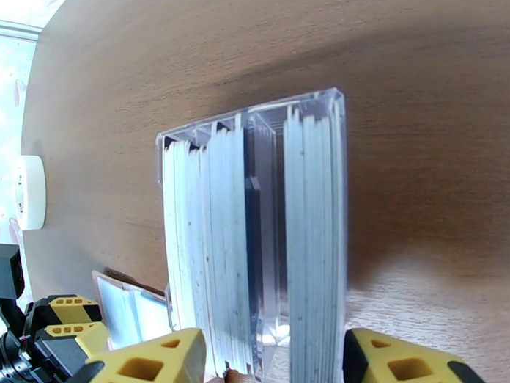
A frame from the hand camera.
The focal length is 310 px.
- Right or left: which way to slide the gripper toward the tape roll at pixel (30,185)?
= left
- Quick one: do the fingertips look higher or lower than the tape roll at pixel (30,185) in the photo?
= lower
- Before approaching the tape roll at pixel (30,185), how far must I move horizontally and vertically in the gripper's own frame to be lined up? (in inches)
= 14.2 left, 2.6 down
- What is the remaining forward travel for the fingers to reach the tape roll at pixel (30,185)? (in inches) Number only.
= 8.7
